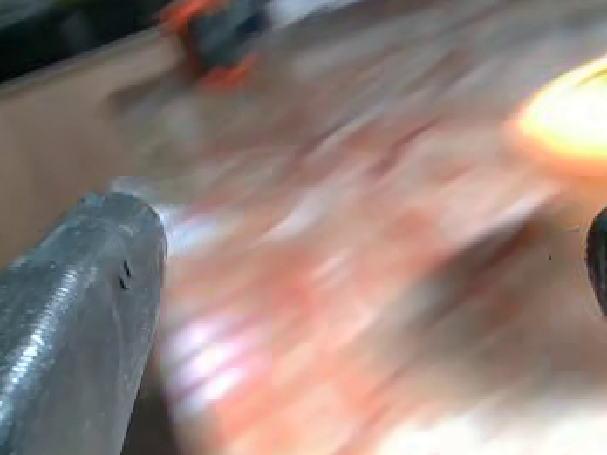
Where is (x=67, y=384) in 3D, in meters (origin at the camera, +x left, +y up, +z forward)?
(0.023, -0.015, 0.070)

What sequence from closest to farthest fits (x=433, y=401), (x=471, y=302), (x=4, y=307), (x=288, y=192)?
(x=4, y=307), (x=433, y=401), (x=471, y=302), (x=288, y=192)

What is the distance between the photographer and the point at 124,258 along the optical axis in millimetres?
87

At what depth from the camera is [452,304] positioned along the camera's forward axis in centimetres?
27.7

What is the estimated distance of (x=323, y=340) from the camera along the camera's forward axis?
10.98 inches

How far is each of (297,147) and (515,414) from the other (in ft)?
0.92

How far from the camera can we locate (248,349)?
0.959 ft

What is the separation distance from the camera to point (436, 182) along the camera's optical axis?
37.0cm

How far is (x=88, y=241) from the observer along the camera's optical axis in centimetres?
8.3

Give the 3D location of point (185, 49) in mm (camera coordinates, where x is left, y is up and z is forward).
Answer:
(125, 190, 746)

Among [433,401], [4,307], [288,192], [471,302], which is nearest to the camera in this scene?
[4,307]

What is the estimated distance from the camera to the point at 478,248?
30.6 cm

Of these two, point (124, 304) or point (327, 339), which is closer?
point (124, 304)

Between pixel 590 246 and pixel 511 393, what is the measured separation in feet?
0.46

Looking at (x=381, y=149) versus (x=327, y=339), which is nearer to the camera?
(x=327, y=339)

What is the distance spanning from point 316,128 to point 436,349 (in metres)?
0.26

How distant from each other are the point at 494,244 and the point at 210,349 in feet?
0.43

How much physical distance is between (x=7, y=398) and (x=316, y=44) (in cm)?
67.7

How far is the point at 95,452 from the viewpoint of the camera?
0.08 metres

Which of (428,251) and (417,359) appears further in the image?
(428,251)

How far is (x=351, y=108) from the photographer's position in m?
0.50

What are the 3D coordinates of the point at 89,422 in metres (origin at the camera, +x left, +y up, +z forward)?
(0.023, -0.021, 0.077)

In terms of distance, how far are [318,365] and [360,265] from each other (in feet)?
0.21
